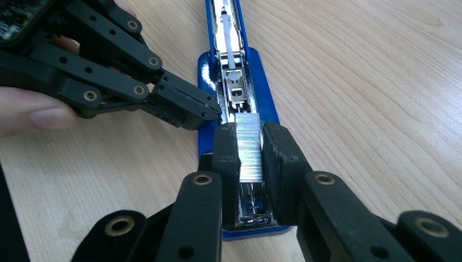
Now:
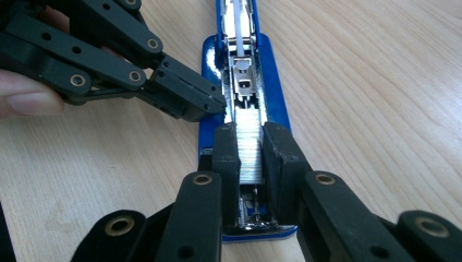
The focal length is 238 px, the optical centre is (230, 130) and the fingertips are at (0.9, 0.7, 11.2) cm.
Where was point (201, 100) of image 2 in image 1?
[198, 109]
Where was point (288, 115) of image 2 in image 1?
[279, 119]
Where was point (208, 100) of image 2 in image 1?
[205, 109]
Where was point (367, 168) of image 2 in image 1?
[355, 164]
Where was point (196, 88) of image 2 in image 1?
[193, 99]
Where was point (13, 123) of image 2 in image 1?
[26, 141]
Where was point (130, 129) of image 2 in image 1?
[134, 140]
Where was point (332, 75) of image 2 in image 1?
[318, 81]
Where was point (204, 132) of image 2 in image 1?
[202, 139]
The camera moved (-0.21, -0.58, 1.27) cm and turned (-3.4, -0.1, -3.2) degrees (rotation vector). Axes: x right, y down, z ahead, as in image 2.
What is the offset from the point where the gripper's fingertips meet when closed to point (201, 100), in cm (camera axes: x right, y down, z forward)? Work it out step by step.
In image 1: (198, 109)
Lens distortion: small
With the camera's turn undone = (198, 109) rotated by (3.4, 0.1, 3.2) degrees = (200, 93)
Parallax in y = 93 - 100 = -7 px, too small to triangulate
Depth ≈ 11.9 cm
Right of the camera = (x - centre x) · depth / focal length = (201 - 230) · 11.9 / 238 = -1.5 cm
Down from the camera = (y - centre y) · depth / focal length = (100 - 130) · 11.9 / 238 = -1.5 cm
Offset = (right, down, depth) - fingertips = (-1.5, -1.5, 11.9) - (0.9, 0.7, 11.2) = (-2.4, -2.2, 0.7) cm
Between the fingers? no
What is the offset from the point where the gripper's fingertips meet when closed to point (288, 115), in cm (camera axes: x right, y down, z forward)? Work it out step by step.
In image 1: (279, 119)
Lens distortion: small
With the camera's turn undone = (279, 119) rotated by (3.4, 0.1, 3.2) degrees = (281, 108)
Parallax in x = 281 - 288 = -7 px, too small to triangulate
Depth ≈ 14.6 cm
Right of the camera = (x - centre x) · depth / focal length = (288 - 230) · 14.6 / 238 = 3.6 cm
Down from the camera = (y - centre y) · depth / focal length = (115 - 130) · 14.6 / 238 = -0.9 cm
Offset = (right, down, depth) - fingertips = (3.6, -0.9, 14.6) - (0.9, 0.7, 11.2) = (2.7, -1.6, 3.4) cm
Between the fingers? no
